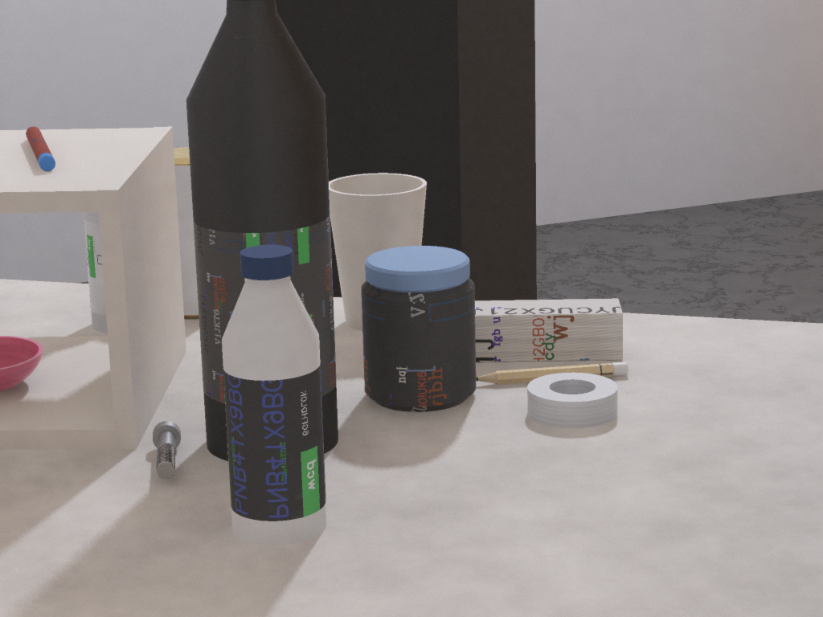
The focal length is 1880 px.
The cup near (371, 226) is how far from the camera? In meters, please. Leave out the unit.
1.46
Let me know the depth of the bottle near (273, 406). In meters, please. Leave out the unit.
1.07
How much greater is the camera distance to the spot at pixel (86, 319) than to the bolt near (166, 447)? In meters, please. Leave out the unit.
0.34
